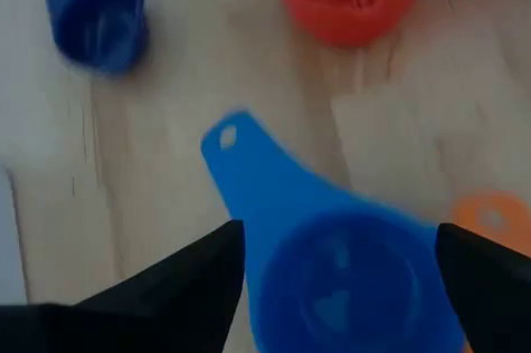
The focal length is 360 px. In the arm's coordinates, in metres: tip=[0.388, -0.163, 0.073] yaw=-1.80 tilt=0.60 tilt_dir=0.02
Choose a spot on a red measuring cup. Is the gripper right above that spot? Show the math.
Red measuring cup: pixel (348, 8)
Where the gripper would land: (360, 250)
Gap right in the picture ≈ 0.000 m
Gap up in the picture ≈ 0.098 m
Picture right, in the arm's axes = (cos(yaw), sin(yaw)) = (cos(-1.80), sin(-1.80)) = (-0.227, -0.974)
Picture up, in the arm's axes = (-sin(yaw), cos(yaw)) = (0.974, -0.227)
Move = gap right * picture right + gap up * picture up = 0.000 * (-0.227, -0.974) + 0.098 * (0.974, -0.227) = (0.095, -0.022) m
Target = tip + move = (0.388, -0.163) + (0.095, -0.022) = (0.483, -0.185) m
Length of the move = sqrt(0.095^2 + (-0.022)^2) = 0.098 m
Lined up (within 0.02 m)? 0.098 >= 0.02, so no
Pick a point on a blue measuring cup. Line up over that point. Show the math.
Blue measuring cup: pixel (352, 315)
Where the gripper would land: (360, 250)
Gap right in the picture ≈ -0.005 m
Gap up in the picture ≈ -0.029 m
Picture right, in the arm's axes = (cos(yaw), sin(yaw)) = (cos(-1.80), sin(-1.80)) = (-0.227, -0.974)
Picture up, in the arm's axes = (-sin(yaw), cos(yaw)) = (0.974, -0.227)
Move = gap right * picture right + gap up * picture up = -0.005 * (-0.227, -0.974) + (-0.029) * (0.974, -0.227) = (-0.027, 0.011) m
Target = tip + move = (0.388, -0.163) + (-0.027, 0.011) = (0.361, -0.152) m
Length of the move = sqrt((-0.027)^2 + 0.011^2) = 0.029 m
Already lined up (within 0.02 m)? 0.029 >= 0.02, so no
